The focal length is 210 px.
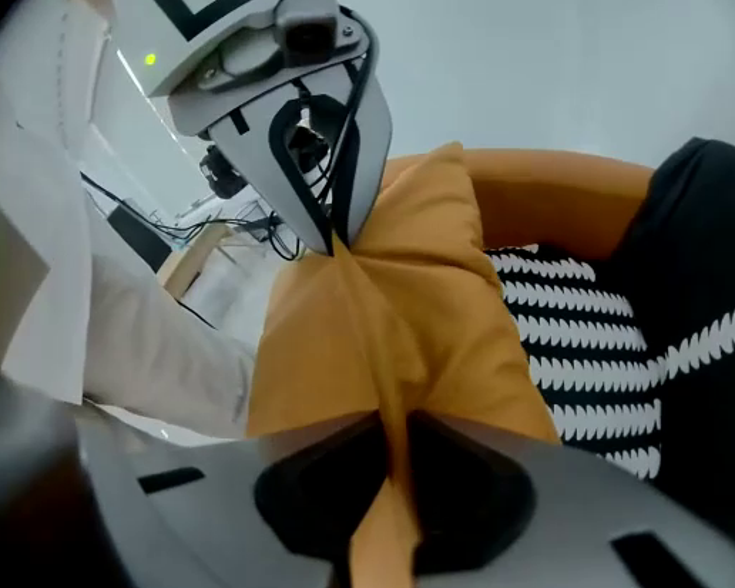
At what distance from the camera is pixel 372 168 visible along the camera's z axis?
12.0 centimetres

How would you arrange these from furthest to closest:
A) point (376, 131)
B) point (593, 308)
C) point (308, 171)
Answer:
point (308, 171), point (593, 308), point (376, 131)

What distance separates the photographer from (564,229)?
0.287 m

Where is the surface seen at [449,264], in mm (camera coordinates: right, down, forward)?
(61, -23, 155)

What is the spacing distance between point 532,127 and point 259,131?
89.2 centimetres

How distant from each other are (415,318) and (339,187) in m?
0.096

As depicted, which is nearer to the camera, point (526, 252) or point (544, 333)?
point (544, 333)

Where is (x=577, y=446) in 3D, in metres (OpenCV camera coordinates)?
(0.259, 0.193, 0.155)

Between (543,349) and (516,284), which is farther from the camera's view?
(516,284)

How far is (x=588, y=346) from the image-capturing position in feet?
0.702

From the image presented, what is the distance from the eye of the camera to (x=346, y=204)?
0.128 metres

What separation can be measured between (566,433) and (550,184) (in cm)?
37.2

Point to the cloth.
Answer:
(395,303)

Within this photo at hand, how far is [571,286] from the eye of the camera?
0.888 ft

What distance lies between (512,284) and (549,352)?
12.7 cm

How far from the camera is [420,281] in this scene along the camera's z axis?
0.148 m

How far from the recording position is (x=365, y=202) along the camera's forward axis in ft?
0.426

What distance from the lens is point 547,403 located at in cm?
20.2
